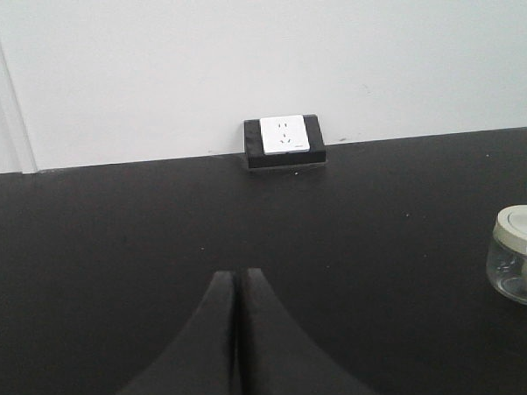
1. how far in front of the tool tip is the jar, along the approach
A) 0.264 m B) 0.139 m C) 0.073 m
A)
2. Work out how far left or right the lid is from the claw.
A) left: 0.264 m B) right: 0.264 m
B)
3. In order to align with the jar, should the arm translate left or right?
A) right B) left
A)
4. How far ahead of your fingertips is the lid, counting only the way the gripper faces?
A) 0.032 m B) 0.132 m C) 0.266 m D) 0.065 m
C)
